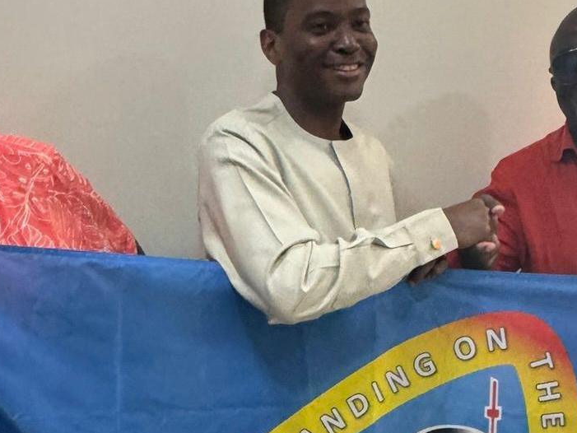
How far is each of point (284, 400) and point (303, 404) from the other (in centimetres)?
3

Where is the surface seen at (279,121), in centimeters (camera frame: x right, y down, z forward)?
(-1, -16, 143)

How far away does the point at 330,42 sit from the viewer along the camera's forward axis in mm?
1414

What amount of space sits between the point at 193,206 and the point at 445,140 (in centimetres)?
59

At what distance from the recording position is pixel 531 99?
1924 millimetres

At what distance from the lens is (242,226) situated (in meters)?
1.28

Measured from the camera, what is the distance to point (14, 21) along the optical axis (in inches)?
65.3

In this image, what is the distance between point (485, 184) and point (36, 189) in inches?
39.9

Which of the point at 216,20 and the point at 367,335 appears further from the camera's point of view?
the point at 216,20

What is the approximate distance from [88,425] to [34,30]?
801 millimetres

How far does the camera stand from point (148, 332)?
1.33 metres

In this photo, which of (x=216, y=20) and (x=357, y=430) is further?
(x=216, y=20)

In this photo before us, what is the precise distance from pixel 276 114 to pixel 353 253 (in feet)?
1.07

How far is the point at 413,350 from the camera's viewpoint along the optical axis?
4.57 feet

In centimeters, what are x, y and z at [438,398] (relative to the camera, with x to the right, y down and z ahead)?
(26, 32, 140)

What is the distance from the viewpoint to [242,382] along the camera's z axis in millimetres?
1351

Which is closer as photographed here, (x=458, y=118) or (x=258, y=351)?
(x=258, y=351)

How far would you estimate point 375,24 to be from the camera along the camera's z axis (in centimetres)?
183

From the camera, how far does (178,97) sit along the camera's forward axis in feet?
5.73

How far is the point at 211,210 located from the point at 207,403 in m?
0.31

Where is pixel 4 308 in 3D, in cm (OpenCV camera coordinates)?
(-43, 14, 127)
